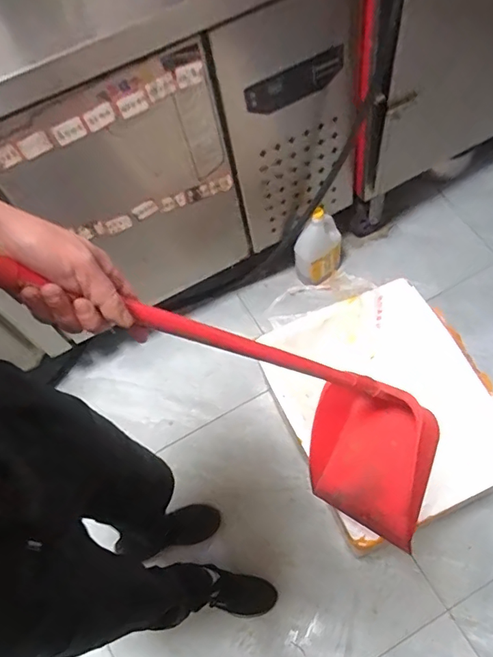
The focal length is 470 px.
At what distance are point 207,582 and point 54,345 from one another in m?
0.780

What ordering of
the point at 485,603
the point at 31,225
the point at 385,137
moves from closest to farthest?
1. the point at 31,225
2. the point at 485,603
3. the point at 385,137

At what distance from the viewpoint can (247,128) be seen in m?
1.239

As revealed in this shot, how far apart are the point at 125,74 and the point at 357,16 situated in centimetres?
51.6

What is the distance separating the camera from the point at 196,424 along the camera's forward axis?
4.621 feet

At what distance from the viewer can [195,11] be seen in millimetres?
1239

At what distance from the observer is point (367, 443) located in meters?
0.834

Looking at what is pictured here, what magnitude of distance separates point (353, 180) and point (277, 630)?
1286 millimetres

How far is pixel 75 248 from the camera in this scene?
44.2 cm

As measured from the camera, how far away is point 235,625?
1.101 metres

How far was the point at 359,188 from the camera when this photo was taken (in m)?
1.545

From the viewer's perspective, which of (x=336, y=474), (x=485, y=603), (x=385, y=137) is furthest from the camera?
(x=385, y=137)

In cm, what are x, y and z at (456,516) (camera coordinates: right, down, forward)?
(56.7, 51.0, 113.4)

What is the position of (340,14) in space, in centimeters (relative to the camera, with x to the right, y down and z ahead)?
(21.4, -61.6, 119.5)

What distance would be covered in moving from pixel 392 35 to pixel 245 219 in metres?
0.520

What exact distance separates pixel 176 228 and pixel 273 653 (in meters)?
1.212

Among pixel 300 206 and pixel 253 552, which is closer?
pixel 253 552

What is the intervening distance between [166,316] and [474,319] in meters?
1.284

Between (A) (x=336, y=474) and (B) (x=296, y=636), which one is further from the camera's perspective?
(B) (x=296, y=636)

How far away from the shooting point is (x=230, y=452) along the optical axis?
135.1 cm

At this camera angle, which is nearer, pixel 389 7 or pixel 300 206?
pixel 389 7

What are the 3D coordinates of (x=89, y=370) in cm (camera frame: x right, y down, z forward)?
(-47.5, 16.4, 157.1)

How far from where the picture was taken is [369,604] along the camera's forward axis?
3.455 feet
